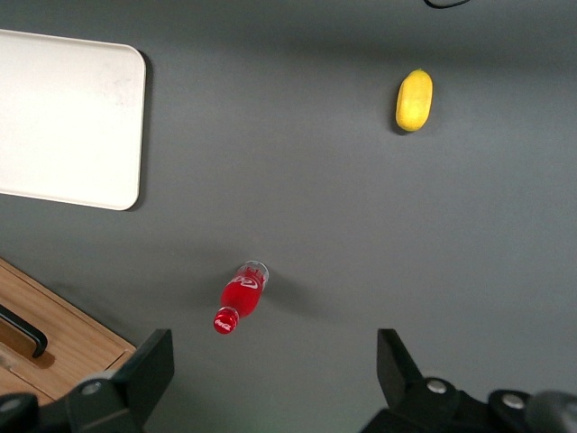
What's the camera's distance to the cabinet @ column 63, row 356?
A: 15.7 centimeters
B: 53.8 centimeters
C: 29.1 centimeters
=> B
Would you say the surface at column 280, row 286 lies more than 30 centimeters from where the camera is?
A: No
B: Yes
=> B
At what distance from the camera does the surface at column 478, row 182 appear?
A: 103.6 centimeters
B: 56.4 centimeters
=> B
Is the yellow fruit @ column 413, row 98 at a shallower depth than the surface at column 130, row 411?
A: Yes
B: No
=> B
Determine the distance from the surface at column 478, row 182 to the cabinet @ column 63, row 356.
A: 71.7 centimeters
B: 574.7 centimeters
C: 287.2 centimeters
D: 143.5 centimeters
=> A
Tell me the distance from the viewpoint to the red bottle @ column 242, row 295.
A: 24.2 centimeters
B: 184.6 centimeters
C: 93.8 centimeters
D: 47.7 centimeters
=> D
